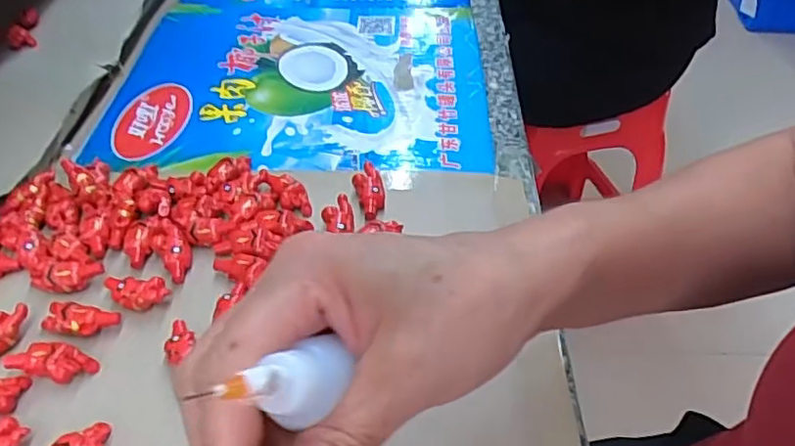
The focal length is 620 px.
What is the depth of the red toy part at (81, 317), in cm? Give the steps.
Endpoints: (47, 313), (119, 324)
True size ≈ 3.8 cm
Size in the image = √((119 − 47)² + (324 − 313)²) = 73 px
Depth = focal length × true size ÷ size in the image = 620 × 3.8 ÷ 73 = 32.3 cm
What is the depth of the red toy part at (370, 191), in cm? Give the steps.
Endpoints: (365, 162), (381, 211)
True size ≈ 3.4 cm
Size in the image = √((381 − 365)² + (211 − 162)²) = 52 px
Depth = focal length × true size ÷ size in the image = 620 × 3.4 ÷ 52 = 40.5 cm
